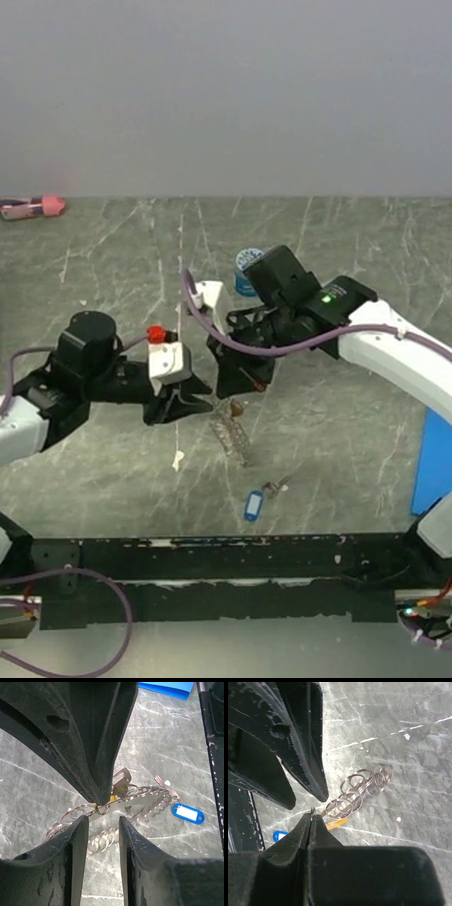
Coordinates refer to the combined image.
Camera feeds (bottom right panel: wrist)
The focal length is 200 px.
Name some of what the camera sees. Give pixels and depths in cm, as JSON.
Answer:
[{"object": "yellow-orange key", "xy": [337, 823], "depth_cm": 30.8}]

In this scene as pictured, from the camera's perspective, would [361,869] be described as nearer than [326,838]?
Yes

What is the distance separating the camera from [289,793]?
0.15 metres

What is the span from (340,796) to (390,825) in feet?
0.27

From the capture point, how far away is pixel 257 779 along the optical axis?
12.1cm

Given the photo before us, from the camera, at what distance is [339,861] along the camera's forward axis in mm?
33

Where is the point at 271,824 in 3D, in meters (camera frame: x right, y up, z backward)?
(-0.115, -0.051, -0.332)

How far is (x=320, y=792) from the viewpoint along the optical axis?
13.7 cm

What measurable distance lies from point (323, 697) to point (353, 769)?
0.11 m

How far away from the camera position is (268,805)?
1.078 ft

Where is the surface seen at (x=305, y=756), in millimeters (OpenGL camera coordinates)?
(-18, 20, -105)

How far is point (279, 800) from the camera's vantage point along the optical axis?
139mm

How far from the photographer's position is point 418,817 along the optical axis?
0.933 ft

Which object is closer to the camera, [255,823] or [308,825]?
[308,825]

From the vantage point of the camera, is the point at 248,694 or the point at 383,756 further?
the point at 383,756

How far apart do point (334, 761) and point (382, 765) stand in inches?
2.71

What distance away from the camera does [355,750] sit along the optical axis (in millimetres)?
291

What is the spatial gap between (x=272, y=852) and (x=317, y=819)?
0.173 feet
